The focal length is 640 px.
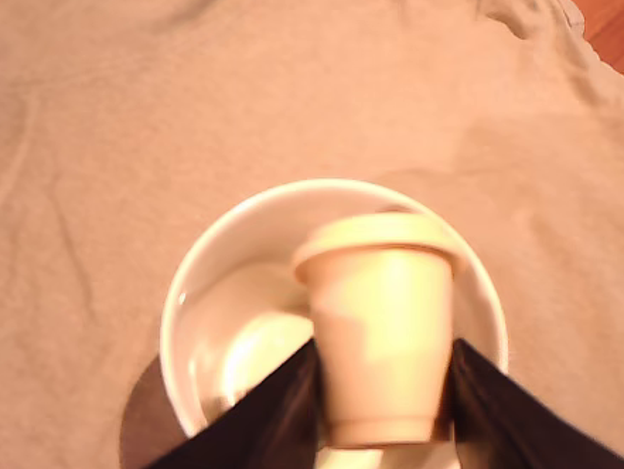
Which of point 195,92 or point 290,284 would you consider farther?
point 195,92

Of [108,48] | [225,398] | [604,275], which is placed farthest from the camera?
[108,48]

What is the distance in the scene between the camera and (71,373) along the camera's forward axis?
0.706 ft

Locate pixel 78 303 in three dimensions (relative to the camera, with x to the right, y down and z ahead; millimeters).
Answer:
(-79, 24, 226)

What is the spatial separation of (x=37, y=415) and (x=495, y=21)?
0.25m

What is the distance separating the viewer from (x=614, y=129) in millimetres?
286

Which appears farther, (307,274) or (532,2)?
(532,2)

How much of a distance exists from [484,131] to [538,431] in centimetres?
20.9

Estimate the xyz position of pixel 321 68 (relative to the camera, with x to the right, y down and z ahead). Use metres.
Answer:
(0.004, -0.074, 0.284)

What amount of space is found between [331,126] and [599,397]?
5.85 inches

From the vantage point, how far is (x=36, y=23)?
27.8cm

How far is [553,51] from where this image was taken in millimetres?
297

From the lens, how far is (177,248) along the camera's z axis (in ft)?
0.78

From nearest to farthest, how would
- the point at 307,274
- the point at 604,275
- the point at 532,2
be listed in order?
the point at 307,274
the point at 604,275
the point at 532,2

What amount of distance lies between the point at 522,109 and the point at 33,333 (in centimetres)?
21.8

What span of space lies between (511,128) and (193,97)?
5.49 inches

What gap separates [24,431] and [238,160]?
120 mm

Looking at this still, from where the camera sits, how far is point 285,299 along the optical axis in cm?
21.6

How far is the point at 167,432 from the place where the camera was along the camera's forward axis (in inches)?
8.24

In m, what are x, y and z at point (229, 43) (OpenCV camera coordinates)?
(-0.036, -0.085, 0.285)

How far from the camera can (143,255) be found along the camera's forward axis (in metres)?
0.24

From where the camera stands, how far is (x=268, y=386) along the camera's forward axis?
0.11m

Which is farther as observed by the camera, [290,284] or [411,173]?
[411,173]
